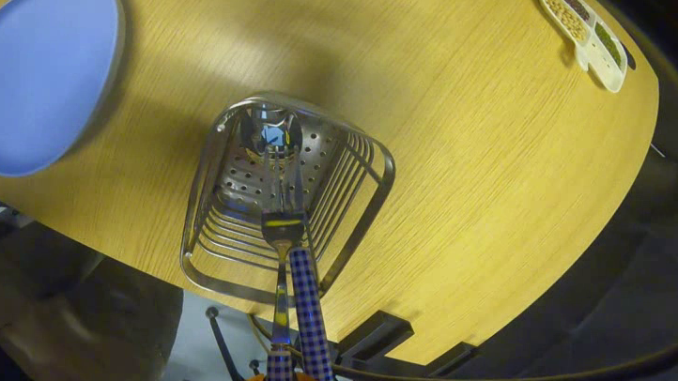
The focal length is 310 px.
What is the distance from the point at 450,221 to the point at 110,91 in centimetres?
30.6

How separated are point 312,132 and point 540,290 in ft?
1.18

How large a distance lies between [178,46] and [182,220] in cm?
16.2

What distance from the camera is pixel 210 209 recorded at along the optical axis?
220 mm

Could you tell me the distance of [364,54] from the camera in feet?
0.66

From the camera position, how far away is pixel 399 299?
0.30m

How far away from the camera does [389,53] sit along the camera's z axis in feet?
0.66

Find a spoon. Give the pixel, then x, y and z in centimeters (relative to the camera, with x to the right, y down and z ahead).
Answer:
[275, 133], at (-4.1, -4.5, 20.4)

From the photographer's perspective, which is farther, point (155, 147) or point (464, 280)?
point (464, 280)

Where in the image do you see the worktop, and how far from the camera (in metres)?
(473, 142), 0.236 metres

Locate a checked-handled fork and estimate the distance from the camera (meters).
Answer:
(284, 232), 0.169 meters

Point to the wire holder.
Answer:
(285,190)

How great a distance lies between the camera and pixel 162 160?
0.687 feet

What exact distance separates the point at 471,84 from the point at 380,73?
74 millimetres

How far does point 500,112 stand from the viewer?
22.6 cm

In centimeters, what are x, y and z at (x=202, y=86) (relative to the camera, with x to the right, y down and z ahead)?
(-9.0, -9.0, 19.3)

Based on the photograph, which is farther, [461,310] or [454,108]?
[461,310]

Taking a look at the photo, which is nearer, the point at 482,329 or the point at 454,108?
the point at 454,108

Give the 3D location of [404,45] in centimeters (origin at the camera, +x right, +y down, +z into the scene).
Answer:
(5.2, -12.4, 19.9)

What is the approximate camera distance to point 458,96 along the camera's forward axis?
0.717ft

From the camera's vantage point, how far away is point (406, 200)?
250mm
